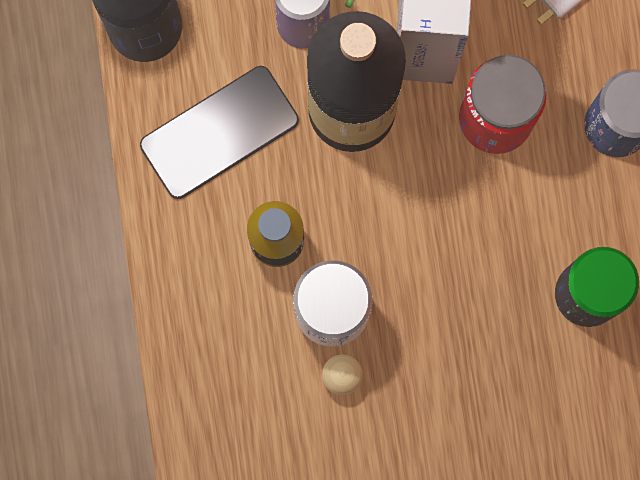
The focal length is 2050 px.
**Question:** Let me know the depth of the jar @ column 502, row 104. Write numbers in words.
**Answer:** One hundred ninety-one centimetres.

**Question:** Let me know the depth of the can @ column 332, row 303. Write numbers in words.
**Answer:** One hundred ninety-two centimetres.

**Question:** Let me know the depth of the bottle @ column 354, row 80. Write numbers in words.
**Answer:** One hundred seventy-nine centimetres.

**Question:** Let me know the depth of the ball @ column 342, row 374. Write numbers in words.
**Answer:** One hundred ninety-eight centimetres.

